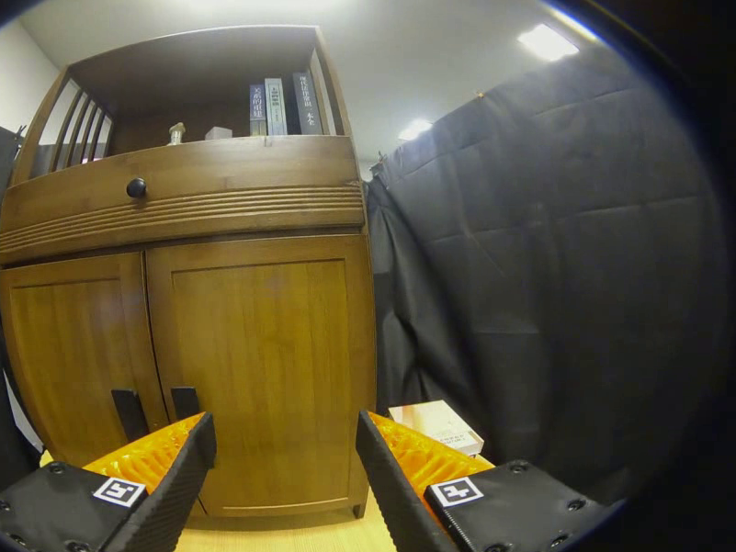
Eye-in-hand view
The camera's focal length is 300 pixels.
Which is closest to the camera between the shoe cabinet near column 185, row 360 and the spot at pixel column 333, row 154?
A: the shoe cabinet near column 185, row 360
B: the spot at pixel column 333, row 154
A
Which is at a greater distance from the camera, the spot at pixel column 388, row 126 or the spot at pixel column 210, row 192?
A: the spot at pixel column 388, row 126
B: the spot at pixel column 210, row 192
A
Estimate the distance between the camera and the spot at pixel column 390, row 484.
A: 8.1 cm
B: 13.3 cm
A
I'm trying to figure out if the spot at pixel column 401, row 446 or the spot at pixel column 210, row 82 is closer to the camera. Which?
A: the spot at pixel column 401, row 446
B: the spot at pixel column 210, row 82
A
